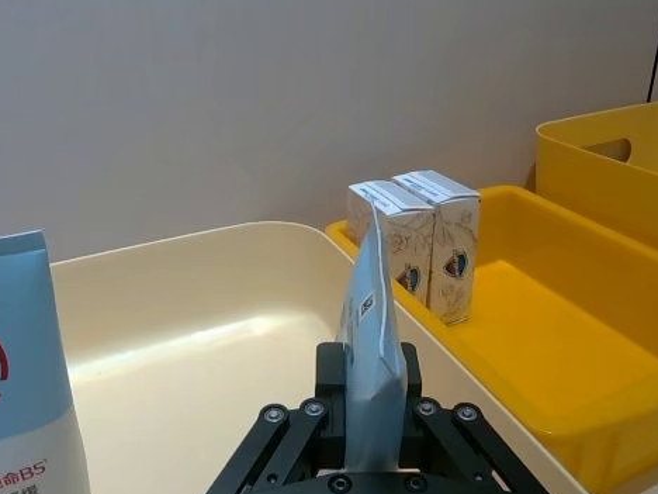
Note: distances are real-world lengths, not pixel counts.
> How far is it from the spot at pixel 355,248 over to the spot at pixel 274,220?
Straight line: 7.3 cm.
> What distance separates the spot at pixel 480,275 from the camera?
It's roughly 46.8 cm from the lens.
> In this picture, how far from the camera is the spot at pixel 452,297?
I'd estimate 39.3 cm.
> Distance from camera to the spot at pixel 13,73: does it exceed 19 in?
no
